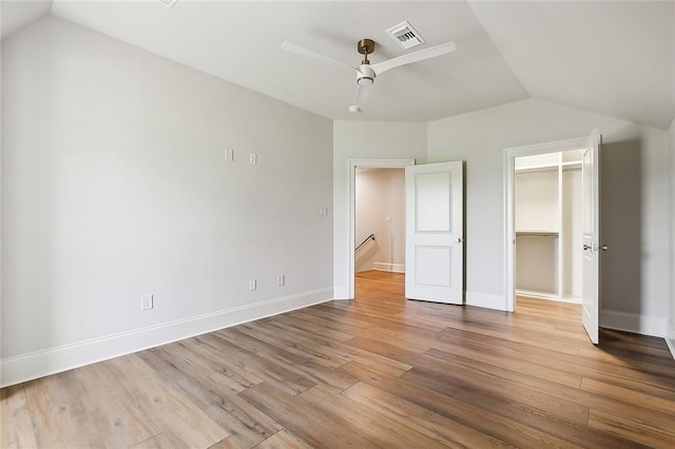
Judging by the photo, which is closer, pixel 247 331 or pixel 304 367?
pixel 304 367

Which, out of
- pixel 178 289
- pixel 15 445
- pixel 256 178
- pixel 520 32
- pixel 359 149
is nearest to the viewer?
pixel 15 445

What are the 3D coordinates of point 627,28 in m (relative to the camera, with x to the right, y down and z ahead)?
(1.66, -1.12, 1.83)

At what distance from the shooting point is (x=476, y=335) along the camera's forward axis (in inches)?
126

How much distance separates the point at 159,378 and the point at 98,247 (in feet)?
3.95

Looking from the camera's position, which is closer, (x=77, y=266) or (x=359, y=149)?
(x=77, y=266)

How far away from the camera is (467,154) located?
4.52 m

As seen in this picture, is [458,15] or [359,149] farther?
[359,149]

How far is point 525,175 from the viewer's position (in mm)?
5051

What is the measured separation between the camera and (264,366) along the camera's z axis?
2514mm

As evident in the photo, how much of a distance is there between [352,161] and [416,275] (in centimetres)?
195

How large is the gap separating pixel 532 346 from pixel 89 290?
12.6 feet

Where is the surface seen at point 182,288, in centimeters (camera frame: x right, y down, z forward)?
(-154, 63, 317)

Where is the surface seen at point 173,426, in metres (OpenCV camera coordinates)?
(-0.91, 1.12, 1.77)

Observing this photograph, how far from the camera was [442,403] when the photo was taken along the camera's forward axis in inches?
78.0

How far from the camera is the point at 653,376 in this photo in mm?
2326

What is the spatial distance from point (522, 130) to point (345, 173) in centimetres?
238

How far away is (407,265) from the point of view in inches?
191

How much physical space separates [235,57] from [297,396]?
295 cm

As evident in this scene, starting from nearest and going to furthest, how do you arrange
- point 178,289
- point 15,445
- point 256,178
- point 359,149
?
1. point 15,445
2. point 178,289
3. point 256,178
4. point 359,149

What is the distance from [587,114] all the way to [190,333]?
4904 millimetres

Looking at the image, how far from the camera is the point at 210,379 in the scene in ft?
7.53

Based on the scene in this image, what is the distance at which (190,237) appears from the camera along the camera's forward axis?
3221 mm
